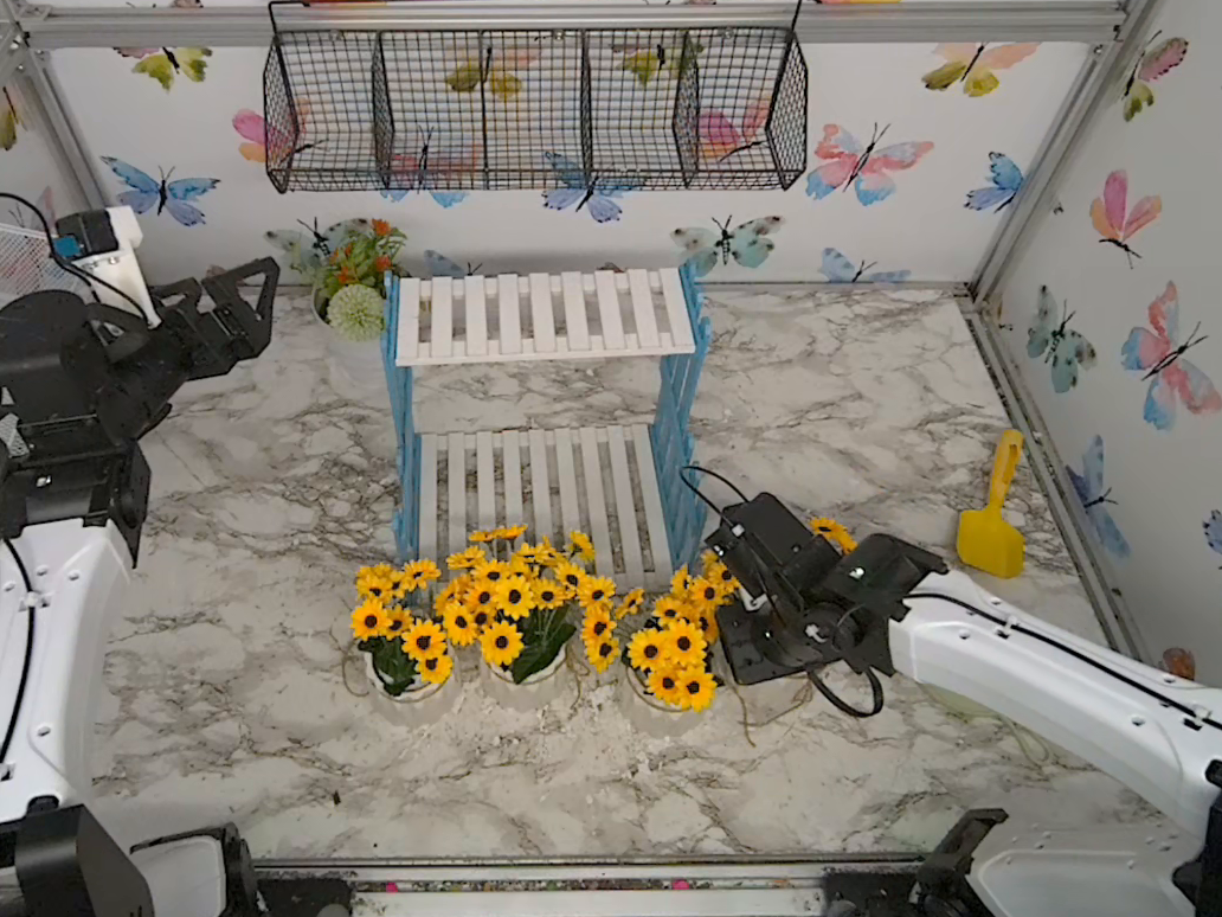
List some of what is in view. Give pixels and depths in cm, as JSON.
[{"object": "red green flower pot", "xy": [348, 301], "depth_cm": 99.3}, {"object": "blue white slatted shelf", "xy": [566, 406], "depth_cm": 111.4}]
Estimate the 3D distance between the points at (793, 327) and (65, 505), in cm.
93.2
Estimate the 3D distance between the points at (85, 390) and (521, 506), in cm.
52.8
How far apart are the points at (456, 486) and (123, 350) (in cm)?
45.6
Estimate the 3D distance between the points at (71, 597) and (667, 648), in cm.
44.6
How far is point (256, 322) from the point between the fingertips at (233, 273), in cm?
7.9
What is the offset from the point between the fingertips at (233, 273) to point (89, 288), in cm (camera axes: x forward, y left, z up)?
-11.4, 6.6, -2.4
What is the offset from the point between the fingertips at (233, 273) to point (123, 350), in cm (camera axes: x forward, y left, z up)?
-10.8, 4.4, -6.7
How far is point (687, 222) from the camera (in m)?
1.199
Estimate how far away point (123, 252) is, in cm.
64.4
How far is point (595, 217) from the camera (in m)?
1.187
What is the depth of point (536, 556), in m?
0.806
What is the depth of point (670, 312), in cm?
83.1
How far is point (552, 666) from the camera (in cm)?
82.3
